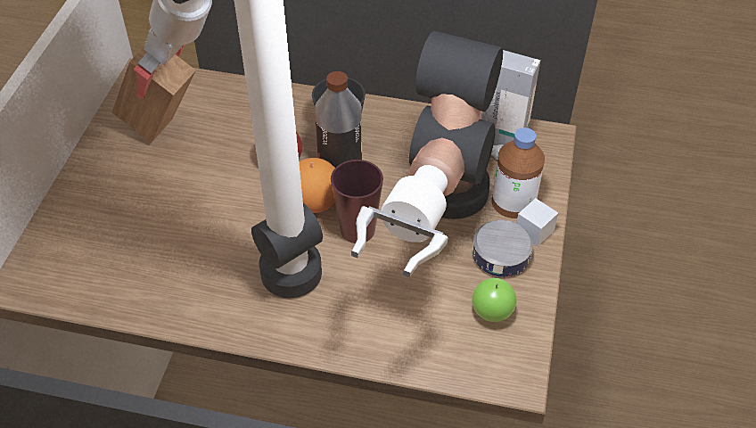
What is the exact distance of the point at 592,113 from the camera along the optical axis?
2.643 metres

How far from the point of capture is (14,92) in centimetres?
127.1

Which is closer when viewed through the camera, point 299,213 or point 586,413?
point 299,213

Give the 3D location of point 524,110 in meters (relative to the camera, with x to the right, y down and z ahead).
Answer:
(0.224, -0.159, 1.390)

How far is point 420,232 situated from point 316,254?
0.225 metres

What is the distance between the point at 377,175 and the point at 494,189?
0.633 ft

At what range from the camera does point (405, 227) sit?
1.120 metres

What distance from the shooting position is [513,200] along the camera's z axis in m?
1.348

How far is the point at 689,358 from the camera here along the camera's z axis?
6.911 feet

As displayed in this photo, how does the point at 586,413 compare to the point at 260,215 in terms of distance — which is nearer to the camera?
the point at 260,215

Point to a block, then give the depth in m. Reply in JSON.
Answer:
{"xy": [538, 220], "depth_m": 1.321}

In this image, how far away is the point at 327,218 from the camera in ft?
4.517

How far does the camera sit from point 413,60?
6.157 feet

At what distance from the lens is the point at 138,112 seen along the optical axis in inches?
55.48

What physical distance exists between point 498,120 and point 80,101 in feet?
2.199

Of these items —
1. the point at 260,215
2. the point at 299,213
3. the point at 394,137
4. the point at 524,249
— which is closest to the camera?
the point at 299,213

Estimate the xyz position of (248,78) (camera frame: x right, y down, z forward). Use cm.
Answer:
(-14.4, -15.1, 101.0)

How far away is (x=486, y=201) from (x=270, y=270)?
35.3 cm
